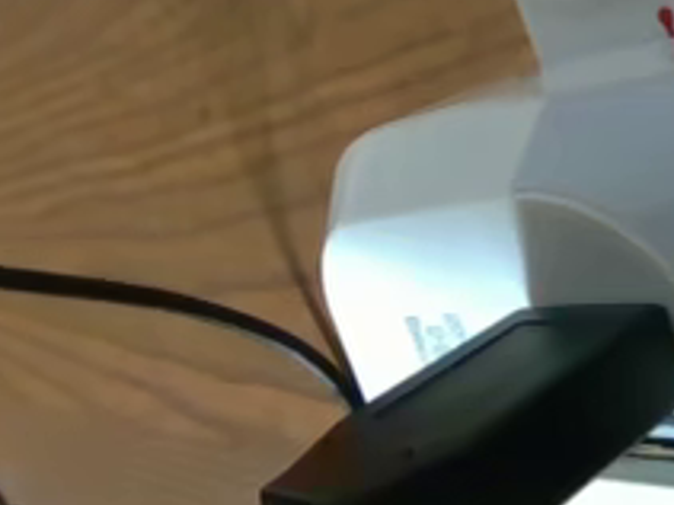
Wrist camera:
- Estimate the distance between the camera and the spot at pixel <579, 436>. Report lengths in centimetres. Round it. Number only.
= 7
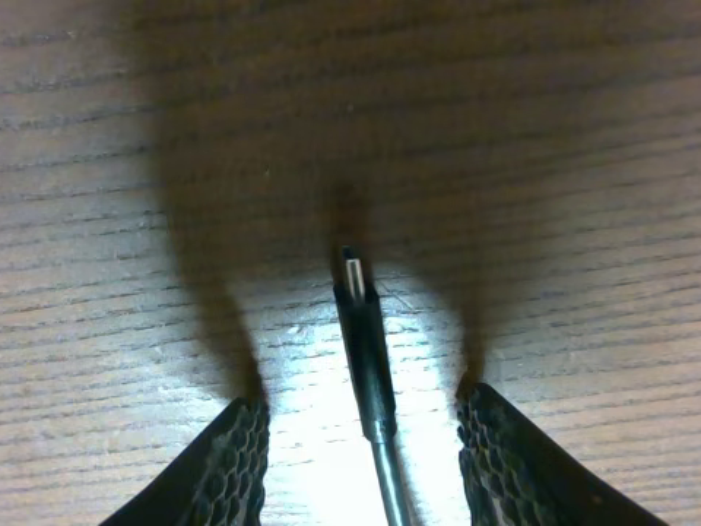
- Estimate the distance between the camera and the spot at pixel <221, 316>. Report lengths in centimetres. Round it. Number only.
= 8
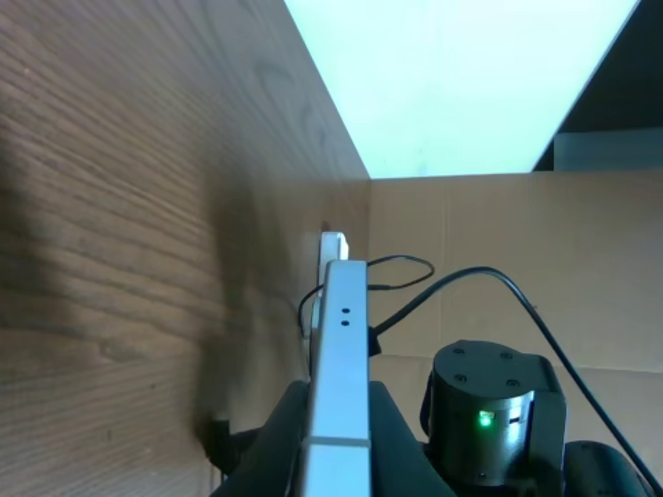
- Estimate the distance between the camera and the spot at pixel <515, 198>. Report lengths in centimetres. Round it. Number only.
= 97
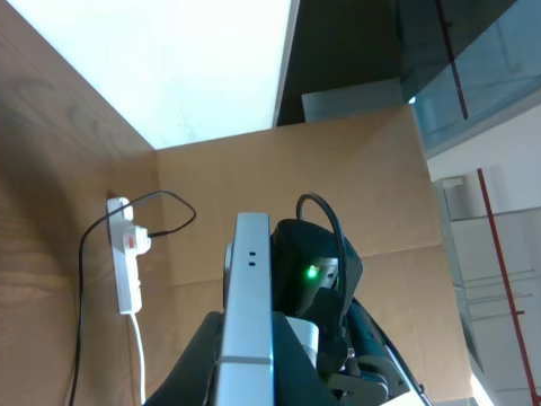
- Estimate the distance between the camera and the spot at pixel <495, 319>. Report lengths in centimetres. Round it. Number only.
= 313
